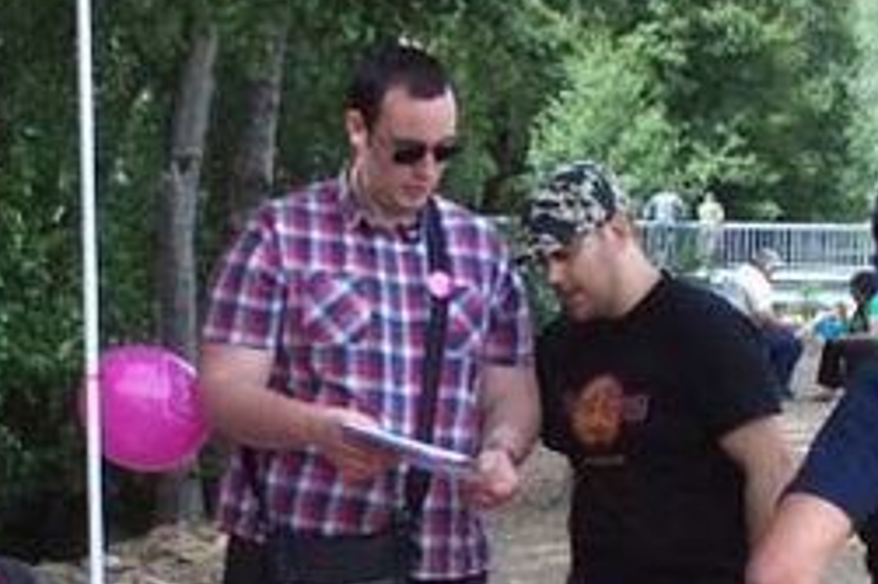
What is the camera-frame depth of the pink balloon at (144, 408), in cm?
388.1
